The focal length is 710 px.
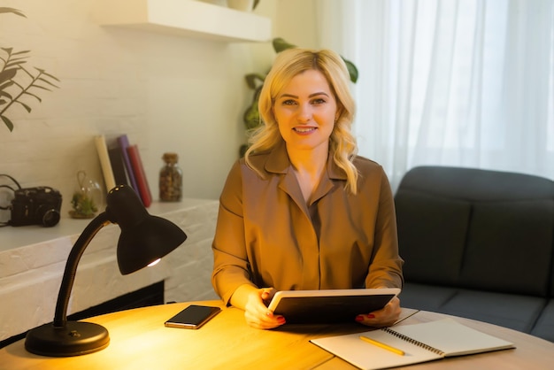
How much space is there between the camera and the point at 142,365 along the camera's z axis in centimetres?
145

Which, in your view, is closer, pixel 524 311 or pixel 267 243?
pixel 267 243

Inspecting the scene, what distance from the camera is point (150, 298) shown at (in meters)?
2.89

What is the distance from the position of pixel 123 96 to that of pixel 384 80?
137 cm

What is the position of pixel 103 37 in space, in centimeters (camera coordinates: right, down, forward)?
(-71, -60, 291)

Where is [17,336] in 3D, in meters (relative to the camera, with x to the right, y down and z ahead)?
(-0.85, 0.50, 2.32)

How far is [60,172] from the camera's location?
109 inches

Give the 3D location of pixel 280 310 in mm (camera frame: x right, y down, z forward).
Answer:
(7, 288, 1633)

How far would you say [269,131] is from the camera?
6.82 feet

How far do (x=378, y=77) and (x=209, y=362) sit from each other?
2.49 m

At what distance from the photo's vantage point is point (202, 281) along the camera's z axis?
10.3 feet

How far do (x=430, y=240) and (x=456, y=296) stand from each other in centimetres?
31

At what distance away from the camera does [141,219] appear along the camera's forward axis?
146cm

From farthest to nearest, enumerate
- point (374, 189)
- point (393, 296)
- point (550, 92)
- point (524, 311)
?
1. point (550, 92)
2. point (524, 311)
3. point (374, 189)
4. point (393, 296)

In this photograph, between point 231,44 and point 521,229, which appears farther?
point 231,44

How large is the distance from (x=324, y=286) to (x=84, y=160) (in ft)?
4.39

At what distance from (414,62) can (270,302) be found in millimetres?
2159

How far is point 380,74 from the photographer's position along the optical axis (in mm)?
3668

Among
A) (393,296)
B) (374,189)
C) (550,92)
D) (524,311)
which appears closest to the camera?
(393,296)

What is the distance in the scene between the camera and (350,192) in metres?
1.99

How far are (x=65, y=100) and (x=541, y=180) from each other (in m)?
2.03

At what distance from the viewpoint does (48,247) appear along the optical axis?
2.32 m
